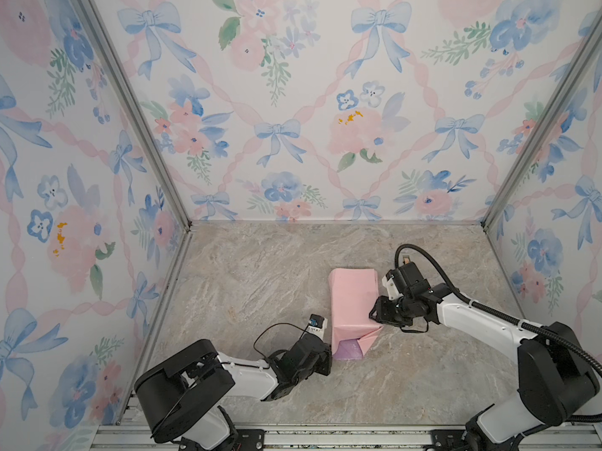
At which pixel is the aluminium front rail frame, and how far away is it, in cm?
(98, 448), 76.8 cm
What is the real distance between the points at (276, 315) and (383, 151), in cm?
64.2
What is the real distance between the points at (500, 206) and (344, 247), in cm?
62.4
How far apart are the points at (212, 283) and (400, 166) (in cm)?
76.1
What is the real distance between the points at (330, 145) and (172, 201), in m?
0.61
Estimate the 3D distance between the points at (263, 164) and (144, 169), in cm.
37.6
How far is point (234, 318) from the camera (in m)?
0.98
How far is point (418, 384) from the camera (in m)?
0.86
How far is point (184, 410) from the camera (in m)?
0.44
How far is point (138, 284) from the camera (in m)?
0.96
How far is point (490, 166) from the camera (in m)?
1.09
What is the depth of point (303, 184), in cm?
116.1
